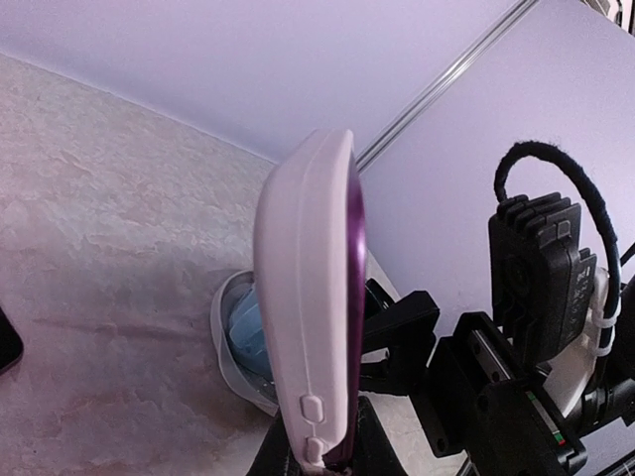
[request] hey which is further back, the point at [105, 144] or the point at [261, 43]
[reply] the point at [261, 43]
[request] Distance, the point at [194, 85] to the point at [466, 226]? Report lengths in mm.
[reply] 655 mm
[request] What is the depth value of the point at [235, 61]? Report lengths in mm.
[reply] 564 mm
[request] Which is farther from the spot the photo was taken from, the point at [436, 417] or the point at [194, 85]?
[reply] the point at [194, 85]
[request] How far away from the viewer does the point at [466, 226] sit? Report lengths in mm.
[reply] 772 mm
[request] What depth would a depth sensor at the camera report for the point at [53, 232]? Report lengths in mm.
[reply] 245 mm
